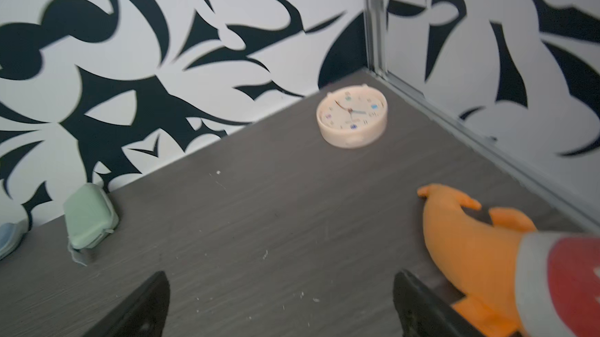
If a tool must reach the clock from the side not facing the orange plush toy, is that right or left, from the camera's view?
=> left
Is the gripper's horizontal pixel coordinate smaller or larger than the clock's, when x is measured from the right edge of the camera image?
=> larger
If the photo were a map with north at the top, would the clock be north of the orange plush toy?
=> yes
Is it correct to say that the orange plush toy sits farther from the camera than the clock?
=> no
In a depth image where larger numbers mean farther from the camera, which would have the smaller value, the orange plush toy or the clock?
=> the orange plush toy
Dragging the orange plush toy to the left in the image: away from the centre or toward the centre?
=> toward the centre
